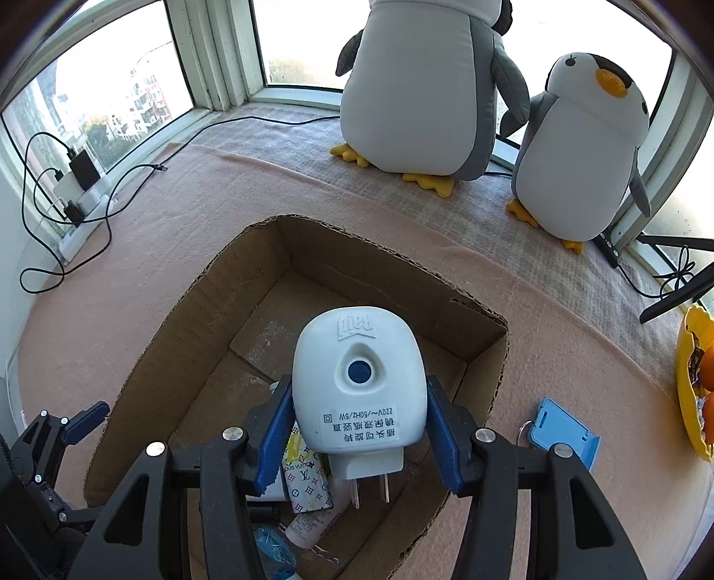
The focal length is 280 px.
(1) Quick one: depth of the light blue card holder @ (564, 430)? Report lengths in centimetres. Reply in plain English.
Solution: It's roughly 14.7 centimetres from the lens.
(2) Distance of point (468, 503) from the lens? Report lengths in centimetres. Reply in plain English.
Solution: The camera is 13.7 centimetres from point (468, 503).
(3) Would point (565, 431) be farther from the viewpoint than point (512, 221)?
Solution: no
(4) What distance is point (240, 251) from the camera at? Report lengths in centimetres. Reply in plain English.
Solution: I'd say 16.2 centimetres.
